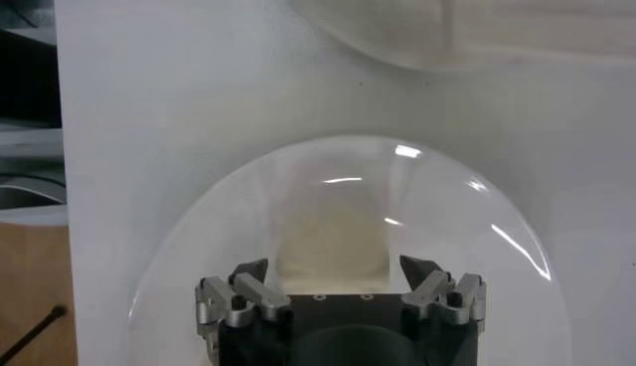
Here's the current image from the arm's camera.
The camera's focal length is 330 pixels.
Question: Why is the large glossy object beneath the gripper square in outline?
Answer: It is not square; its outline is round.

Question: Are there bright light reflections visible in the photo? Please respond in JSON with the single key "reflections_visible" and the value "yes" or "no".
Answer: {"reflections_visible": "yes"}

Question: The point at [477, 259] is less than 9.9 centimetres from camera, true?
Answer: no

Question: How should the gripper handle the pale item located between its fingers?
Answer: Grip it gently from both sides.

